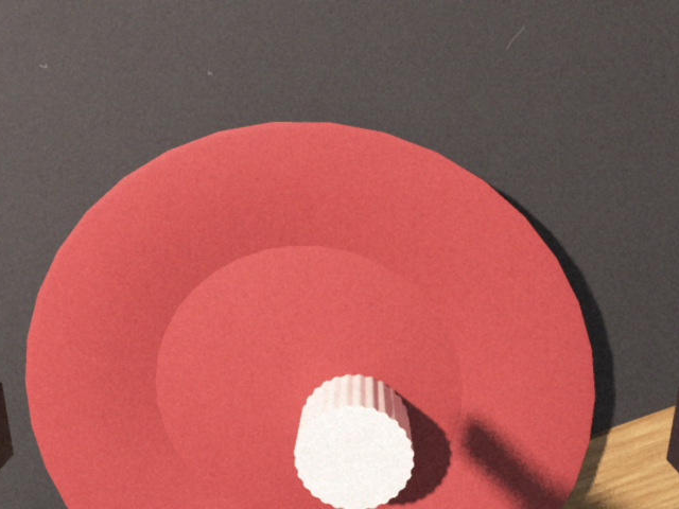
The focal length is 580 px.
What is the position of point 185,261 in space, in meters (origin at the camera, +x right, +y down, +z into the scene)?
(-0.062, 0.003, 0.231)

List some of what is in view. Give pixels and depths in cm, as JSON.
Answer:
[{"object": "cap", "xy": [354, 443], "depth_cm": 22.4}, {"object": "plate", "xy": [296, 302], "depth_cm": 23.8}]

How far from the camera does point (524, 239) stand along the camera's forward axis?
0.213m

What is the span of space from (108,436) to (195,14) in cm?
17.7

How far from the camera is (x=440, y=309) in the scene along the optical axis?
23.5 centimetres

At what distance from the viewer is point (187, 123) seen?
228 millimetres

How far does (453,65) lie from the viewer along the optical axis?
0.219 meters

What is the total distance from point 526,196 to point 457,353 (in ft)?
0.228

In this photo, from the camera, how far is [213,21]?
21.8 cm

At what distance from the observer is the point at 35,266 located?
245 mm

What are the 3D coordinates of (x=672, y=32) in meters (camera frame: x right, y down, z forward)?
(0.121, -0.081, 0.213)

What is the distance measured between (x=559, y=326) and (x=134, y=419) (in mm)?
181

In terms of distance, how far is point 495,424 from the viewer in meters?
0.243

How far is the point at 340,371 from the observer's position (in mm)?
245

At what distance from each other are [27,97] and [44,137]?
1.6 cm
